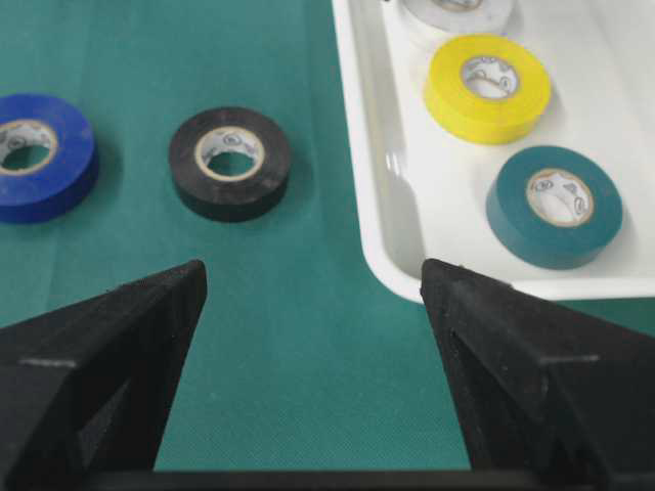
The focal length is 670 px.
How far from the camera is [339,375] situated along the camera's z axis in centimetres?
32.0

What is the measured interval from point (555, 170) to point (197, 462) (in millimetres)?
242

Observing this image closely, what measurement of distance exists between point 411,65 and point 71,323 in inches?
14.05

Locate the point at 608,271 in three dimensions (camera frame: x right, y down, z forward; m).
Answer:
(0.155, 0.010, 0.361)

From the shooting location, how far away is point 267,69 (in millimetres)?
413

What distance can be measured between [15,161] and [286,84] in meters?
0.16

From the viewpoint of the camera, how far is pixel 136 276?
33.6 cm

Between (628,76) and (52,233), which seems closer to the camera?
(52,233)

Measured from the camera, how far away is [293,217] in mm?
362

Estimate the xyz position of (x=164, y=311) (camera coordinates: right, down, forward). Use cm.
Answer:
(-3.0, 1.1, 12.6)

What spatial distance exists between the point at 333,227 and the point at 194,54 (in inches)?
5.87

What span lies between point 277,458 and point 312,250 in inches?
4.33

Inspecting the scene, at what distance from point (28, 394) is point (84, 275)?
266 millimetres

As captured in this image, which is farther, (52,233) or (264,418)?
(52,233)

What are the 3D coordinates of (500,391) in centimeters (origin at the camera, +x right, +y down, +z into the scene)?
(3.3, 2.6, 12.4)

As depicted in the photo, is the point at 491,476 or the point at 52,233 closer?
the point at 491,476

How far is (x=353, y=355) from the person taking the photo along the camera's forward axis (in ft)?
1.07

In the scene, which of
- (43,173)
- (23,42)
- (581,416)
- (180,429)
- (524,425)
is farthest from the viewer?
(23,42)

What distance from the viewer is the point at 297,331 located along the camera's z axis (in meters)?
0.33

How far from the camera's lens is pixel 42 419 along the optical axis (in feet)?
0.26

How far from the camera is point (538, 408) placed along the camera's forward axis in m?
0.09

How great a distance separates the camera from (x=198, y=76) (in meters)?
0.41

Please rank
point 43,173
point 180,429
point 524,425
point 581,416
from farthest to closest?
point 43,173 > point 180,429 > point 524,425 > point 581,416
